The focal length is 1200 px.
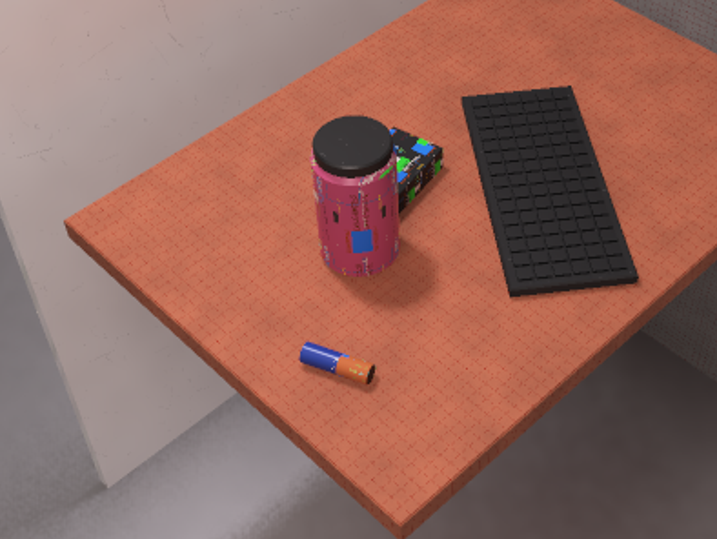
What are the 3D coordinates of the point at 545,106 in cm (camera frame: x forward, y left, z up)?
(135.6, -21.3, 18.6)

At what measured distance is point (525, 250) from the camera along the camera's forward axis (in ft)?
3.97

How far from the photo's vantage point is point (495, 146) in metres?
1.31

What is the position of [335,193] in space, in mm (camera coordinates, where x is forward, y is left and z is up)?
(1131, 22, 72)

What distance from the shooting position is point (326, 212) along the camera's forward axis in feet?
3.80

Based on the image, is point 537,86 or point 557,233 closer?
point 557,233

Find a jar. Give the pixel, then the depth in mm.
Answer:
[355, 195], 1127 mm

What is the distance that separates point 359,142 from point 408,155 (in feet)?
0.57

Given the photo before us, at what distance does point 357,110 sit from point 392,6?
390 millimetres

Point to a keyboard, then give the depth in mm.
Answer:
(546, 193), 1262 mm

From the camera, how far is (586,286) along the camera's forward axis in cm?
118.9

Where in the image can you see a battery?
[337,363]

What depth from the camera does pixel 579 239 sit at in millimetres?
1216

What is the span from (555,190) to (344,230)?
249 mm

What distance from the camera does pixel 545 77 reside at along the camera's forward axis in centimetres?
141.7

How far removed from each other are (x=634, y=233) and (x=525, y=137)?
172 mm

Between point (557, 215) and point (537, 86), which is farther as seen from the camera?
point (537, 86)

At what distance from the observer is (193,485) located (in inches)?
73.97

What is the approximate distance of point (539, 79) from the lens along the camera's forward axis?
1415 mm
